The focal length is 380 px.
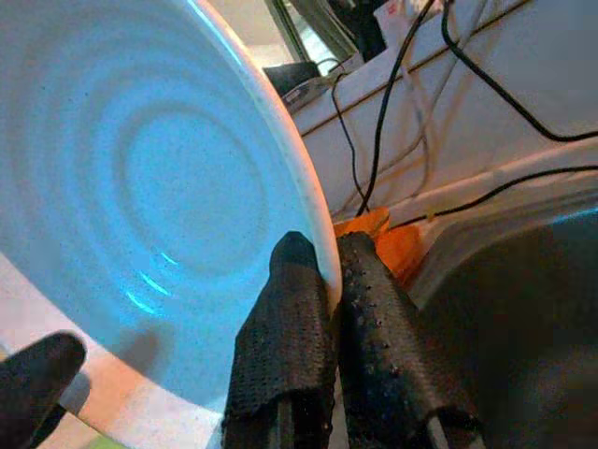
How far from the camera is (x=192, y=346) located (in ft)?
0.496

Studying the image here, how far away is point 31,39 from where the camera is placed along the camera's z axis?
11.2 cm

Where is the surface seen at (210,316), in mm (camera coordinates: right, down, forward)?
(-34, 40, 150)

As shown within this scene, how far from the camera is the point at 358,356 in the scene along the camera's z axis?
6.3 centimetres

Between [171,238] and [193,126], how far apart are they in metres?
0.054

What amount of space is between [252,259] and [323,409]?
3.16 inches

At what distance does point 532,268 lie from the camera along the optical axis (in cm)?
36.5

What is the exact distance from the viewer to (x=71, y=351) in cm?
13.8

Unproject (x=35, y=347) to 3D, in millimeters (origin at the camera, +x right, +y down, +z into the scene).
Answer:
(-94, 47, 135)

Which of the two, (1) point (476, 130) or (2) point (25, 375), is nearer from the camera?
(2) point (25, 375)

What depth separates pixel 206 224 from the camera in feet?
0.460

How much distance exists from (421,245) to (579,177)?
177 millimetres

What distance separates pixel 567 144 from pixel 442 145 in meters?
0.131

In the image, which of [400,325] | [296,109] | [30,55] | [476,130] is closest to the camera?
[400,325]

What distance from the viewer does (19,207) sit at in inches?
6.03

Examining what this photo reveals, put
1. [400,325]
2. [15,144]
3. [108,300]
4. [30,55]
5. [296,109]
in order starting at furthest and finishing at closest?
[296,109] > [108,300] > [15,144] > [30,55] > [400,325]

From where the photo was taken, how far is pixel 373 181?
0.485 m

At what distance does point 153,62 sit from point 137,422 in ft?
0.424

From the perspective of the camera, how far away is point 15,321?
0.160 m

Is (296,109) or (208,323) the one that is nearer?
(208,323)

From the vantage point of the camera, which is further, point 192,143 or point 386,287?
point 192,143

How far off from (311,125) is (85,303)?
453mm

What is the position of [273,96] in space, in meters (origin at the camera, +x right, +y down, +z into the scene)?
(-0.004, -0.021, 0.064)
